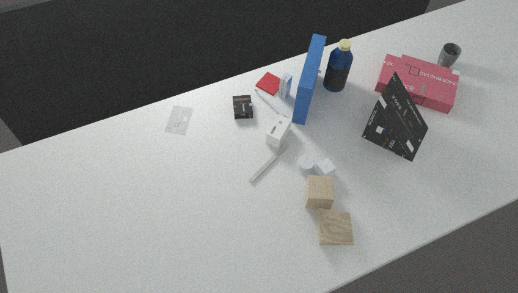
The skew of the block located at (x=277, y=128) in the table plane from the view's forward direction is 24 degrees.
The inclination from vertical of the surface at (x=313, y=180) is 90 degrees.
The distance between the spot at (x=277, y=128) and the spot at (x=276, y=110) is 9 centimeters.
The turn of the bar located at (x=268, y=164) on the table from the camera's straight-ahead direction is 38 degrees.
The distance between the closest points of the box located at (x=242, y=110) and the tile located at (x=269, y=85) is 5 centimeters.
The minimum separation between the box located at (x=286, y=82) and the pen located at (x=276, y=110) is 3 centimeters.
